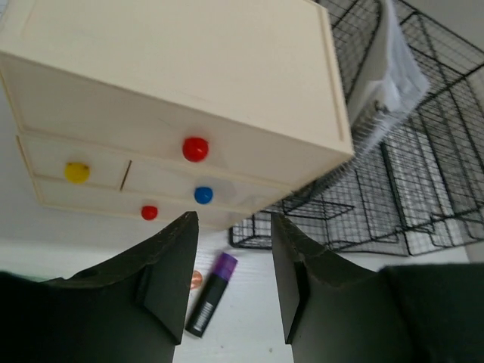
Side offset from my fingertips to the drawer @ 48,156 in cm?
left: 14.5
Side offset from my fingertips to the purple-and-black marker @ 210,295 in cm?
left: 3.5
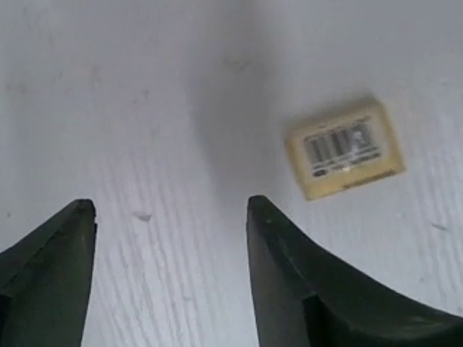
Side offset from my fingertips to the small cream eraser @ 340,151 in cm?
right: 5.4
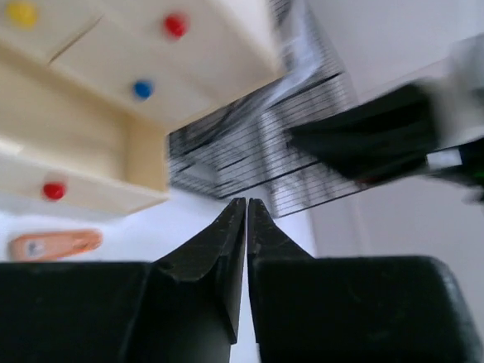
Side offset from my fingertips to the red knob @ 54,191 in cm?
left: 18.2
